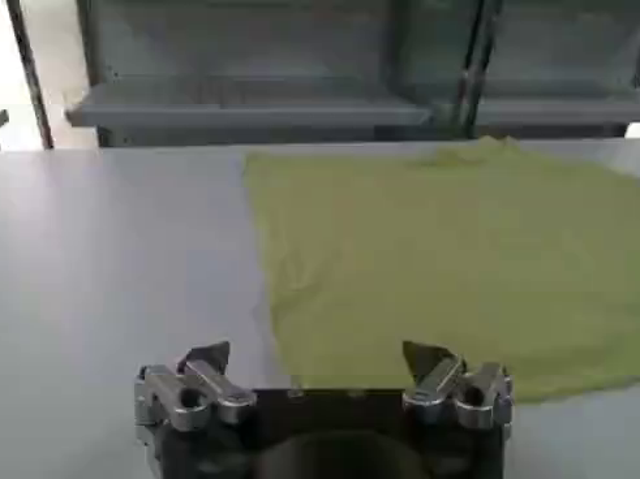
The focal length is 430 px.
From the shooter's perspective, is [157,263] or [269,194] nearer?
[157,263]

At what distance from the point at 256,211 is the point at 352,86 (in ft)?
3.394

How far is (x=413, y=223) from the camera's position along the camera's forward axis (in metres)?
0.442

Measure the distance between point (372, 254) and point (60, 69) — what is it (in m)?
1.337

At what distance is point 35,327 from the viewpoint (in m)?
0.269

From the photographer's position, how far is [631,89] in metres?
1.619

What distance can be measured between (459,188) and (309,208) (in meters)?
0.194

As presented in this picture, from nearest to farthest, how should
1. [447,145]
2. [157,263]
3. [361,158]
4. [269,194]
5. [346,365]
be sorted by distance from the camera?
[346,365]
[157,263]
[269,194]
[361,158]
[447,145]

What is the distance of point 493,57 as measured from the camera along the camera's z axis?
1.546 meters

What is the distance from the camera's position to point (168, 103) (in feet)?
3.439

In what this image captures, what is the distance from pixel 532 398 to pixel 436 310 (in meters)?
0.085

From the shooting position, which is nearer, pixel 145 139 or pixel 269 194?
pixel 269 194

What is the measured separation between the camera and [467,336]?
0.307m

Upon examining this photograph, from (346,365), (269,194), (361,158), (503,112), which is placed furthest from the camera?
(503,112)

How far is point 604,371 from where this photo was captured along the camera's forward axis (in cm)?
29.2

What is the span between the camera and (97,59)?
1.213 metres

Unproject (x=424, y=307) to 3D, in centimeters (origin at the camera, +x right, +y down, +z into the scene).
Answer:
(7.7, 5.1, 32.9)

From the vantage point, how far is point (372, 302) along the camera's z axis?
32.8 centimetres

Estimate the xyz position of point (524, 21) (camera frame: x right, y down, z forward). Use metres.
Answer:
(0.694, -0.744, 1.511)

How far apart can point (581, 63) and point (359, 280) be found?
1735mm

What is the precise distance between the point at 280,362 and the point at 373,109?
0.978 metres

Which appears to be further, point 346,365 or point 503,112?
point 503,112

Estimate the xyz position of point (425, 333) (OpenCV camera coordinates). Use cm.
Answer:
(7.3, 6.6, 30.5)
